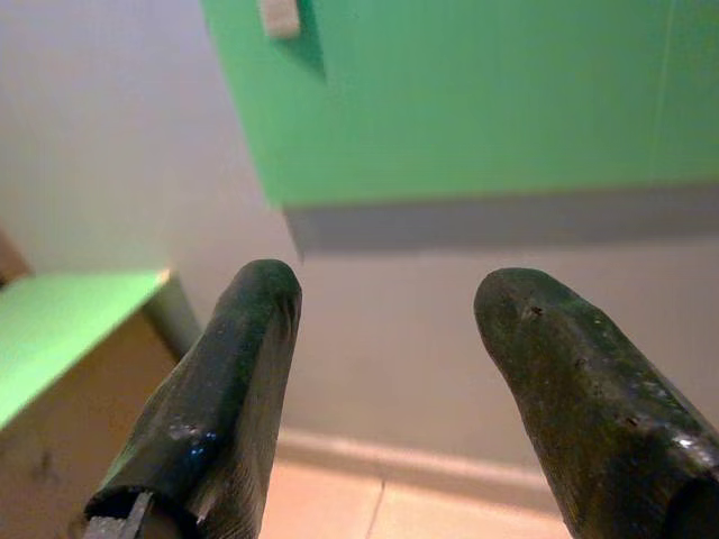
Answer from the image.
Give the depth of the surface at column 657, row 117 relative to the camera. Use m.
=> 0.380 metres.
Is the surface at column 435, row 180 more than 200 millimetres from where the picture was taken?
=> Yes.
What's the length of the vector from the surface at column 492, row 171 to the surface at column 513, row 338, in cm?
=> 40.3 centimetres.
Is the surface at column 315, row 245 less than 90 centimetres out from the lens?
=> Yes.
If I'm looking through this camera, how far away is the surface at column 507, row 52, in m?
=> 0.389 metres.
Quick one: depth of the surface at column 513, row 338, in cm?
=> 8.5 centimetres.
